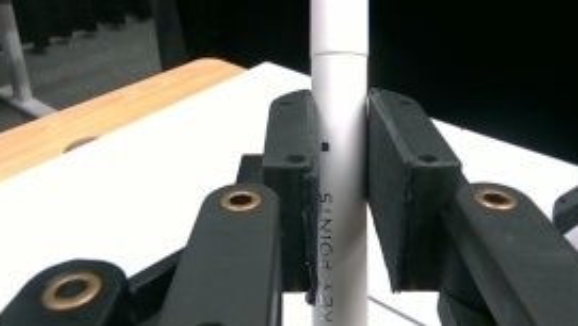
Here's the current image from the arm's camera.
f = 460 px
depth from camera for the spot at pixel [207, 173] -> Looks like 385 millimeters.
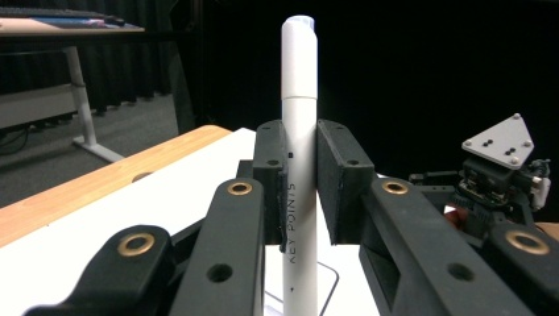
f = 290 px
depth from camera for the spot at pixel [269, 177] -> Looks like 78 millimeters.
